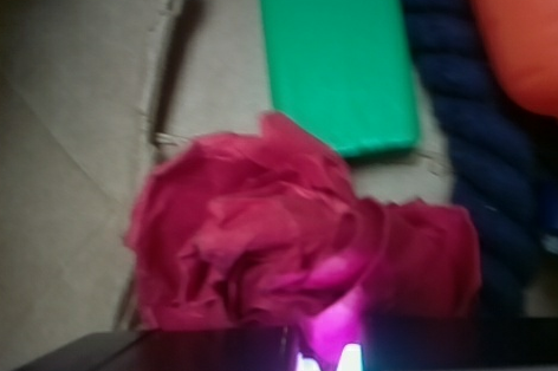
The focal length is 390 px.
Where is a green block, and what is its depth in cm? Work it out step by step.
Location: (338, 60)
Edges: (266, 46), (403, 28)
Apparent span = sqrt((403 - 266)**2 + (46 - 28)**2) = 138 px
Real span ~ 2.9 cm
Depth = focal length * real span / apparent span = 390 * 2.9 / 138 = 8.2 cm
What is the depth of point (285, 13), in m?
0.082
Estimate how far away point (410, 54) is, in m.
0.087
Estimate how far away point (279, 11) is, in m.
0.082
